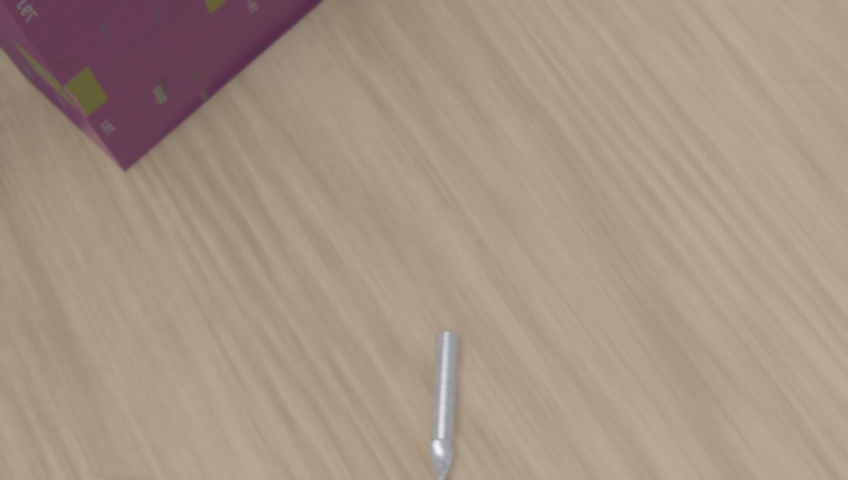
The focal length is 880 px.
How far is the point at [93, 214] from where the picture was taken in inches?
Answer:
The camera is 12.2 inches from the point at [93, 214].
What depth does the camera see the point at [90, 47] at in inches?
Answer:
Somewhere near 10.1 inches.
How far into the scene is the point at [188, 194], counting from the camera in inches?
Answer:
About 12.4 inches.
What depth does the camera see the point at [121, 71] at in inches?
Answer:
It's about 10.9 inches away.
